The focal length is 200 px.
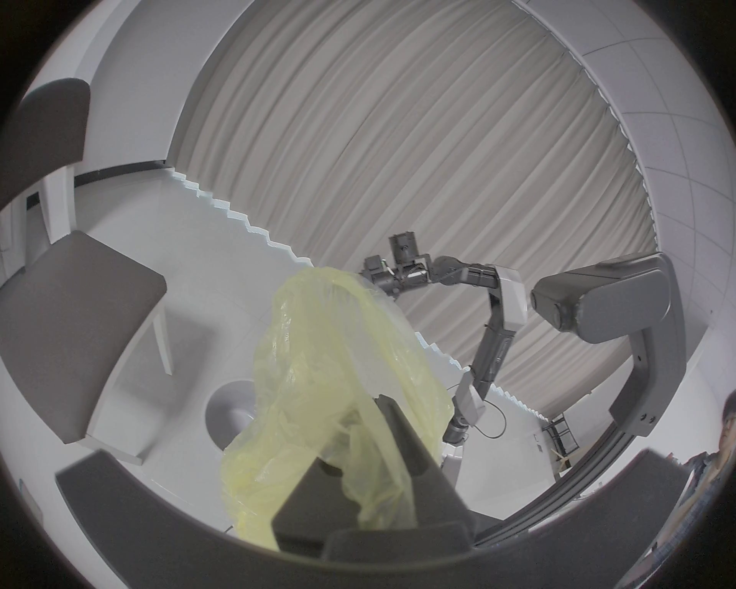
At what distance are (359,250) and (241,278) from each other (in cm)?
80.4

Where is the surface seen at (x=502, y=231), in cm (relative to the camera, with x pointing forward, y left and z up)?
(120.7, -96.4, 45.1)

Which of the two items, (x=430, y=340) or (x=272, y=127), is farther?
(x=430, y=340)

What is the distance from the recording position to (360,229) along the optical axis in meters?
1.341

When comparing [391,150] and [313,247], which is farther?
[313,247]

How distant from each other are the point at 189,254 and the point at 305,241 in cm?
79.1

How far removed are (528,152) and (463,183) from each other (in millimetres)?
553

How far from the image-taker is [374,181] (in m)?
1.171

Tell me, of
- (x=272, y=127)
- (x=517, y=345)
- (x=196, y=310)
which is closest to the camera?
(x=196, y=310)

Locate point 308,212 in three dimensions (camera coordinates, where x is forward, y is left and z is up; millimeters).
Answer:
(1333, 422, 596)

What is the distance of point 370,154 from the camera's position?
1117mm

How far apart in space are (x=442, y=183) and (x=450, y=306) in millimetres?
909

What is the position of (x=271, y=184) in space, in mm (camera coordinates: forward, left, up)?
(1215, 679, 786)

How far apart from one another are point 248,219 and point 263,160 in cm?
46.2

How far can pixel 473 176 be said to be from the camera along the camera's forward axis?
3.550 ft

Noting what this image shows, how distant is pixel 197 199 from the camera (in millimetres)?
1200

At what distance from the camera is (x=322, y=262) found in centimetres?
148.5

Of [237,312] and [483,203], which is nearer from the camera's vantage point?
[237,312]

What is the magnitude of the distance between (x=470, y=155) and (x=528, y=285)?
1.078 metres

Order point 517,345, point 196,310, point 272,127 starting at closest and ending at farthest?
point 196,310 → point 272,127 → point 517,345

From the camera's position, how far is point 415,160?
109.8cm

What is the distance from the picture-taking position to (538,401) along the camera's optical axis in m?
1.927

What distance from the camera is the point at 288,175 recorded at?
4.000 feet
